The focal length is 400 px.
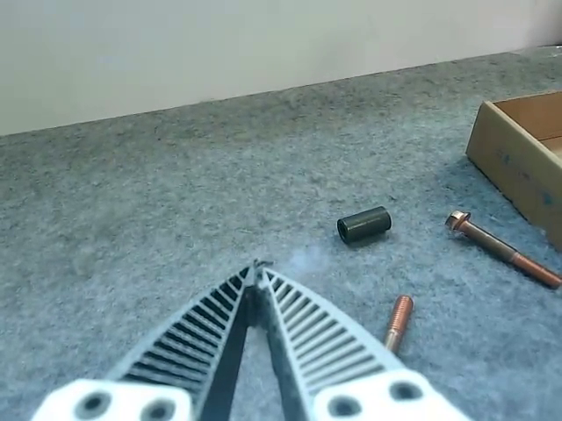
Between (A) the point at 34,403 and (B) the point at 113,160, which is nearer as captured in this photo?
(A) the point at 34,403

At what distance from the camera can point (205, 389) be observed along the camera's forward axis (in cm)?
8.2

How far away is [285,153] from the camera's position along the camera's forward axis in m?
0.368

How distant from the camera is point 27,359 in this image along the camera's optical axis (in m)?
0.230

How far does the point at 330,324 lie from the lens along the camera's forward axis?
0.331 ft

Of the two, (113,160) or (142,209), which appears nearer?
(142,209)

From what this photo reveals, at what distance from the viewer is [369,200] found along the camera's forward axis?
1.022ft

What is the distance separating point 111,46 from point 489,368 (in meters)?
0.414

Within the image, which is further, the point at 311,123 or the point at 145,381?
the point at 311,123

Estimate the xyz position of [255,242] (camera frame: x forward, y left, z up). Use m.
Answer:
(0.286, 0.018, -0.024)

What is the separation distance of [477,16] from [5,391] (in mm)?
554

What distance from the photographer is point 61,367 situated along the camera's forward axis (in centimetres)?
22.4

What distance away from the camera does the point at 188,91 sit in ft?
1.442

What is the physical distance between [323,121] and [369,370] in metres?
0.343

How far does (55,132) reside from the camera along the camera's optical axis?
0.422 metres

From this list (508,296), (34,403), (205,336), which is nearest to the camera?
(205,336)

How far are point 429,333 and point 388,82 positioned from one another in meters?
0.321

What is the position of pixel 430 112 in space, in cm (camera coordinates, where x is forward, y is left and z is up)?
(40.3, -15.2, 9.9)

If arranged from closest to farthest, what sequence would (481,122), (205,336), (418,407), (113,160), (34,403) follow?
(418,407), (205,336), (34,403), (481,122), (113,160)

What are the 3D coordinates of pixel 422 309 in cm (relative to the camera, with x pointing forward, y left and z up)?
(23.8, -8.5, -6.0)

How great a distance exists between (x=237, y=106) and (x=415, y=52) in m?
0.223

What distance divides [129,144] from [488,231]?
0.329 metres

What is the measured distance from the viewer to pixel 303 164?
1.155ft
